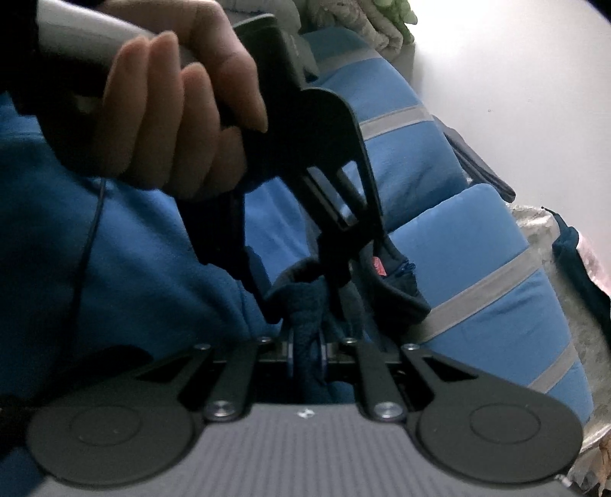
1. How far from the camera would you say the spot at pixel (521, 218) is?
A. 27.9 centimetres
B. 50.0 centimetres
B.
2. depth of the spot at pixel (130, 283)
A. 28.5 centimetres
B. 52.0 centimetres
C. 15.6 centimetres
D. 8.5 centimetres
C.
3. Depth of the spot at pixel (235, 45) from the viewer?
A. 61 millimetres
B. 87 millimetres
B.
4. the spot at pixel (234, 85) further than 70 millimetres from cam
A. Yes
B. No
A.
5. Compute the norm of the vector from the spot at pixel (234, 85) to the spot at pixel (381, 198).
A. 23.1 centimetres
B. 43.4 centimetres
B.
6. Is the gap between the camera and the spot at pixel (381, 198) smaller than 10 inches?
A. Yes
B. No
B.
